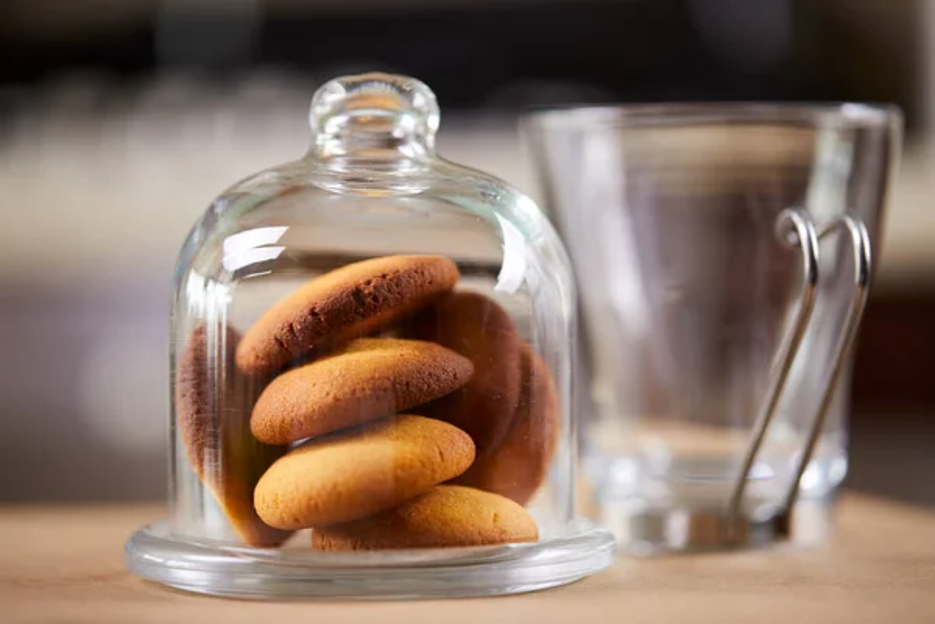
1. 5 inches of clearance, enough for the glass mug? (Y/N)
Y
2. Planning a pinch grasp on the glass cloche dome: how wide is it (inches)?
3.3 inches wide.
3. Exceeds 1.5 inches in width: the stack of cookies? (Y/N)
Y
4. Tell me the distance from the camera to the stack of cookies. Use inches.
Somewhere near 16.0 inches.
